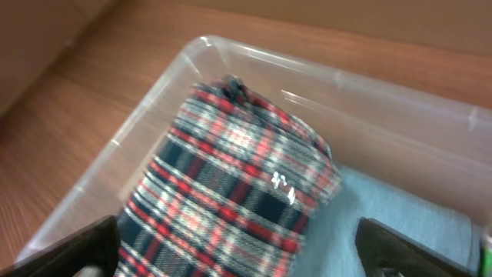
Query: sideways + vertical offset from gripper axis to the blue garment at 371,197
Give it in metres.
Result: Right 0.114 m; down 0.069 m.
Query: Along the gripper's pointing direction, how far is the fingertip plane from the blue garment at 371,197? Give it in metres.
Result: 0.108 m.
